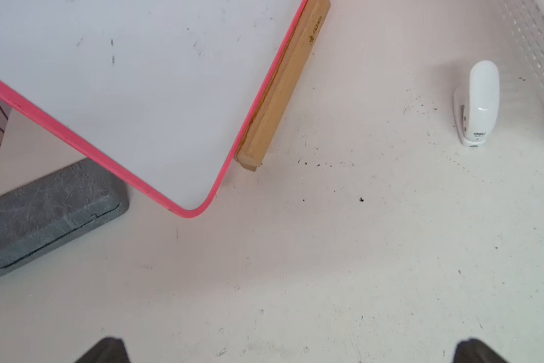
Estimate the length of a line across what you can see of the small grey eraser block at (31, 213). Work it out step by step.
Actual size ~ 7.3 cm
Edge pixels: (19, 187), (50, 250)
Apparent size = sqrt((50 - 19)**2 + (250 - 187)**2) = 70 px
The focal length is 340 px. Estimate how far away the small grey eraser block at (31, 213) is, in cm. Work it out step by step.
Depth = focal length * actual size / apparent size = 340 * 7.3 / 70 = 35.5 cm
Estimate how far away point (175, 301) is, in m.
0.302
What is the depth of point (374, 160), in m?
0.327
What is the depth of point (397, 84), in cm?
36.0
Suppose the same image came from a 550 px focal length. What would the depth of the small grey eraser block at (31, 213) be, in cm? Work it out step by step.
Depth = focal length * actual size / apparent size = 550 * 7.3 / 70 = 57.4 cm
